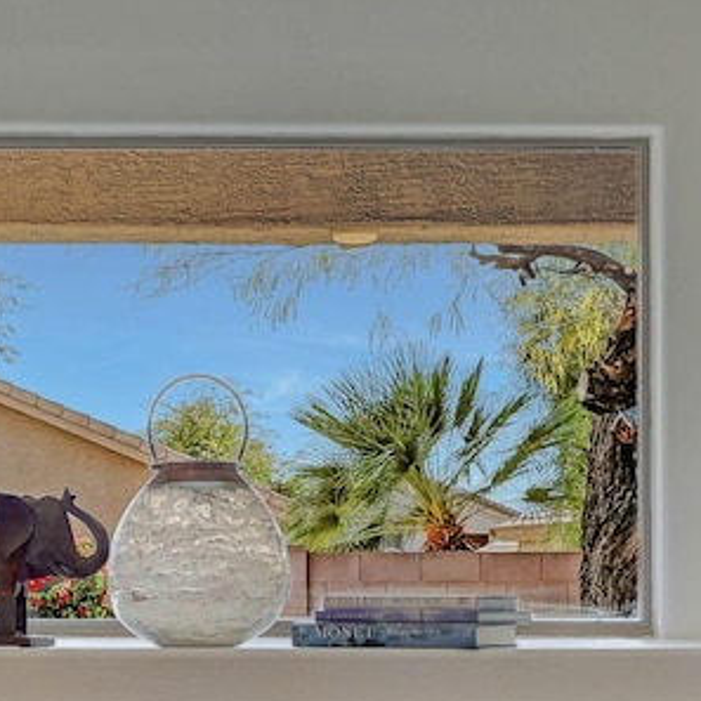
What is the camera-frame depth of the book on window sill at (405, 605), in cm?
291.6
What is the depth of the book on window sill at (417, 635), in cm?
289.1
